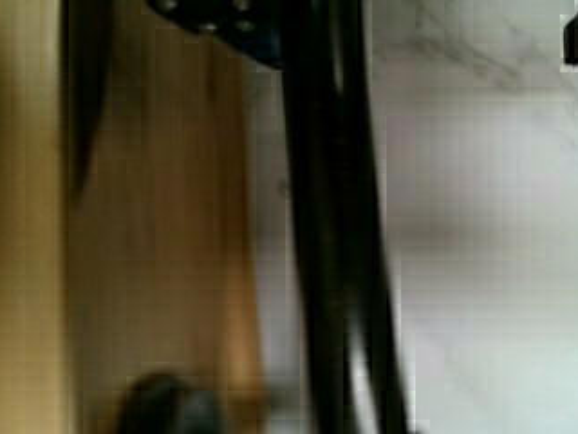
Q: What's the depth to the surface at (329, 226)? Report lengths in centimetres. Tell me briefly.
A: The depth of the surface at (329, 226) is 12.1 cm.
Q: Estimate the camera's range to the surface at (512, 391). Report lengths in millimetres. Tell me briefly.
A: The surface at (512, 391) lies at roughly 192 mm from the camera.
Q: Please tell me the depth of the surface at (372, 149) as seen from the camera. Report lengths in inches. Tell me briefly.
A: From the viewpoint of this photo, the surface at (372, 149) is 5.1 in away.
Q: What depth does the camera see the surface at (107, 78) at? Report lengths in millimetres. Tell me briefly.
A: The surface at (107, 78) appears at a camera distance of 120 mm.
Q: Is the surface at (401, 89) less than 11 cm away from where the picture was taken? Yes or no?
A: no
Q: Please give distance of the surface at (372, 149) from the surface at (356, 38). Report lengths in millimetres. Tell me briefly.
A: Between the surface at (372, 149) and the surface at (356, 38), the distance is 27 mm.
